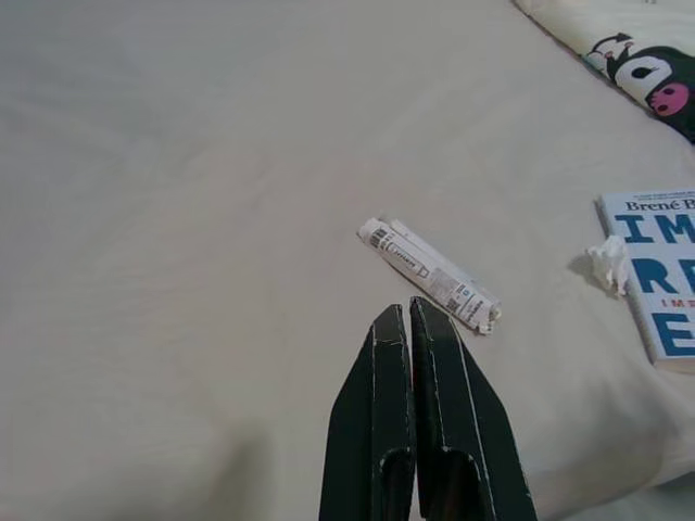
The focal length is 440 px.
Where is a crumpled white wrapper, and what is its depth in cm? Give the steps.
Location: (429, 274)
Edges: (368, 220), (493, 323)
Apparent size = sqrt((493 - 368)^2 + (323 - 220)^2) = 162 px
Physical size: about 14.7 cm
Distance = focal length * physical size / apparent size = 440 * 14.7 / 162 = 39.9 cm
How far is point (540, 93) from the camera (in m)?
0.588
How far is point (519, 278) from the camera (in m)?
0.388
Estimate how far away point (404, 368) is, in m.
0.084
